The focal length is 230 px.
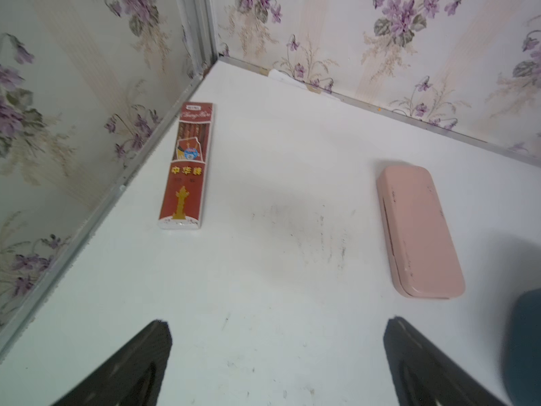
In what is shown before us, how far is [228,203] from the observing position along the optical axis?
0.311 metres

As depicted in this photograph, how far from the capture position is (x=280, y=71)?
450mm

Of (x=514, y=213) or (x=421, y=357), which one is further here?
(x=514, y=213)

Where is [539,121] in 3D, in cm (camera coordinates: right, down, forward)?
(44.2, -12.5, 35.4)

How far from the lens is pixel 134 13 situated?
31.6cm

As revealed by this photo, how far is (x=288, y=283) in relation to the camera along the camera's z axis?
0.888 feet

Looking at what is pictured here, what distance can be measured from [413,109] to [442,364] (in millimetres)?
457

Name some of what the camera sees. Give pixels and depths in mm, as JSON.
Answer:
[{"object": "pink case", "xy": [419, 231], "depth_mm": 274}]

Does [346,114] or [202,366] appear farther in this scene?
[346,114]

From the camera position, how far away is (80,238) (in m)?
0.334

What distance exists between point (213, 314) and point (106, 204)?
240mm

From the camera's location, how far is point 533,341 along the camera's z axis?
0.735 ft

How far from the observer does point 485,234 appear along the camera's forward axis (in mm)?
307

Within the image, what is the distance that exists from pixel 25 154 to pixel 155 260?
0.171 m

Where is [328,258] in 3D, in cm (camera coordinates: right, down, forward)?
(7.4, 6.5, 28.5)

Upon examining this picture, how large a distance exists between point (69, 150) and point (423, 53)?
0.517 metres

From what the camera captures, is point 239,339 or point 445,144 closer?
point 239,339

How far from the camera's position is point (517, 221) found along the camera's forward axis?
31.8cm
